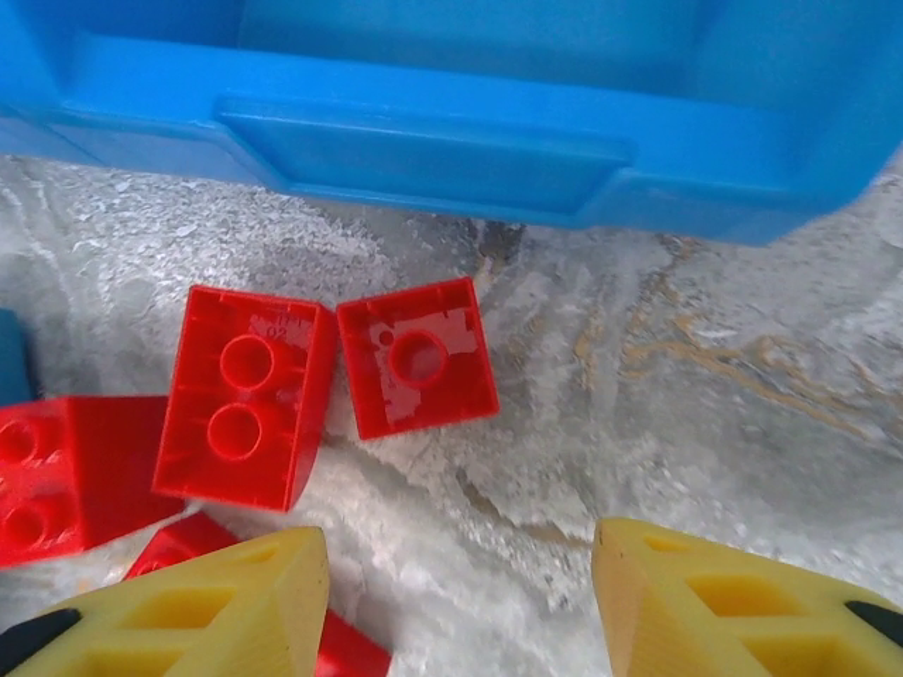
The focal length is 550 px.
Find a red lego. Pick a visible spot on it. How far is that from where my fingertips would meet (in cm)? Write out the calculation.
Where the fingertips would meet: at (459, 547), depth ≈ 9.3 cm
Red lego: at (246, 415), depth ≈ 12.8 cm
Ahead = object depth - fingertip depth = 12.8 - 9.3 = 3.5 cm
Right of the fingertips ≈ -5.0 cm
Down from the fingertips ≈ -1.8 cm
Total distance = sqrt(ahead^2 + right^2 + down^2) = sqrt(3.5^2 + (-5.0)^2 + (-1.8)^2) = 6.4 cm
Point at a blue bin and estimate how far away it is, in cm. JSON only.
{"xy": [707, 119], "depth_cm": 9.2}
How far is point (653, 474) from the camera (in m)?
0.14
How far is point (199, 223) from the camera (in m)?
0.15
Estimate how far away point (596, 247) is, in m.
0.15
